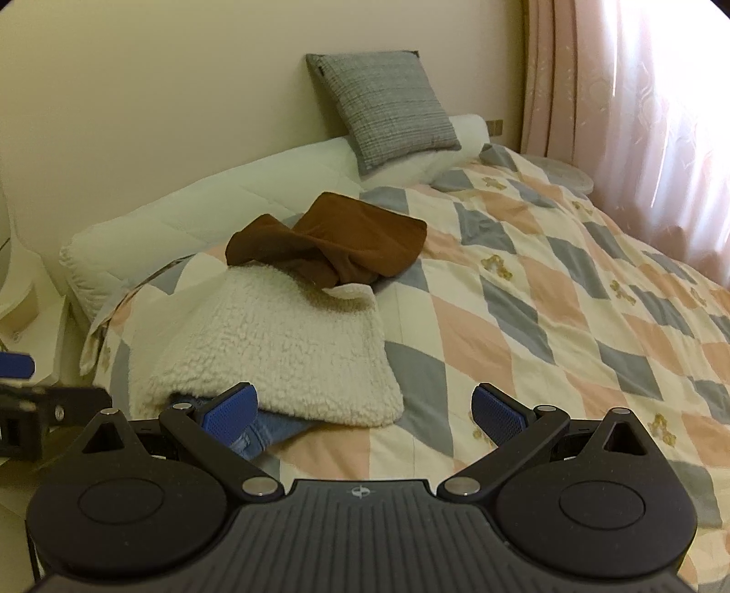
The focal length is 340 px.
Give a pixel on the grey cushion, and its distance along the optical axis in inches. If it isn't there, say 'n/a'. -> (383, 105), 32.7 inches
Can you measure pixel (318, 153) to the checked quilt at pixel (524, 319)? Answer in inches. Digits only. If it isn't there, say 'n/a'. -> 26.3
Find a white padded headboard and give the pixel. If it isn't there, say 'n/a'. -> (205, 200)
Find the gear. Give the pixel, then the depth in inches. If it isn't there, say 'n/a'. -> n/a
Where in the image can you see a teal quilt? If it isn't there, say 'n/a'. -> n/a
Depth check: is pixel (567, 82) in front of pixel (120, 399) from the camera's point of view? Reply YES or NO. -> NO
